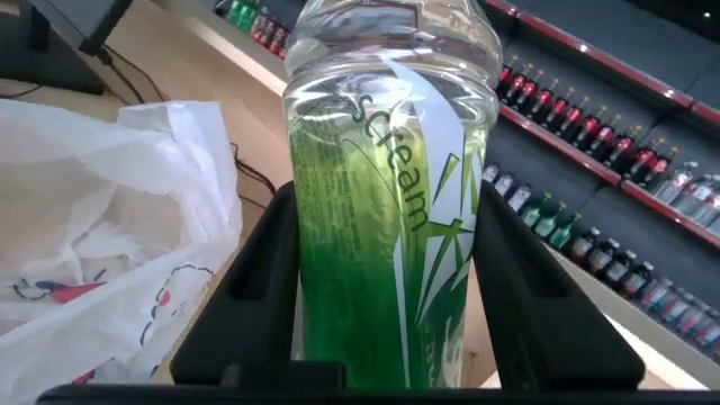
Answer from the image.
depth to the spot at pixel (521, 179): 1965 mm.
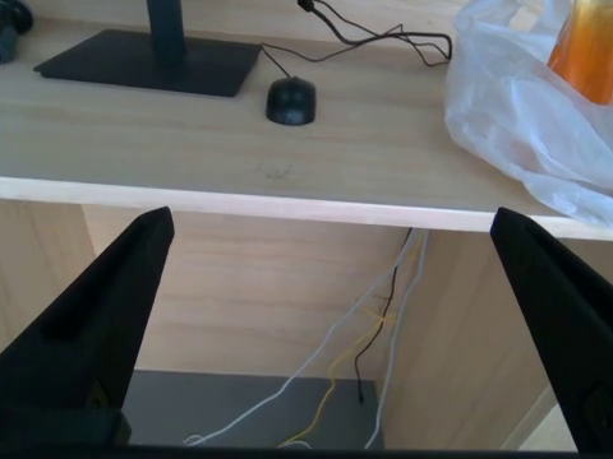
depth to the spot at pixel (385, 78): 576 mm.
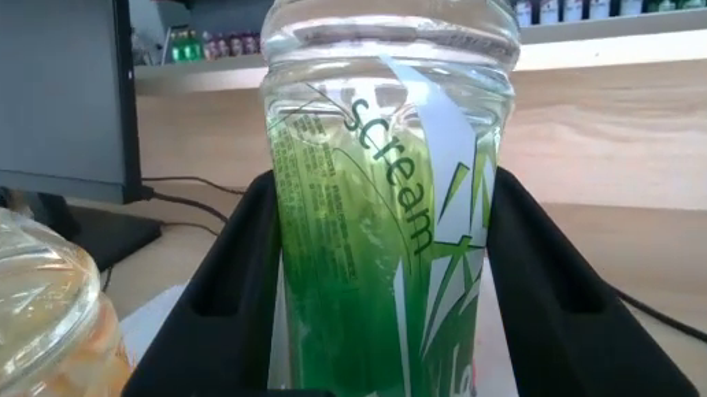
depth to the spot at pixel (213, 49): 2027 mm.
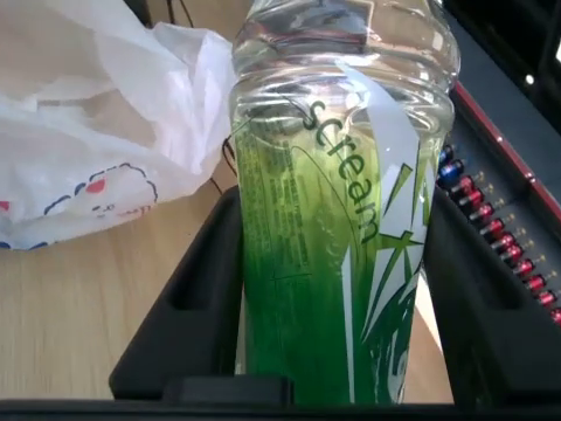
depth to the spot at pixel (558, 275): 1681 mm.
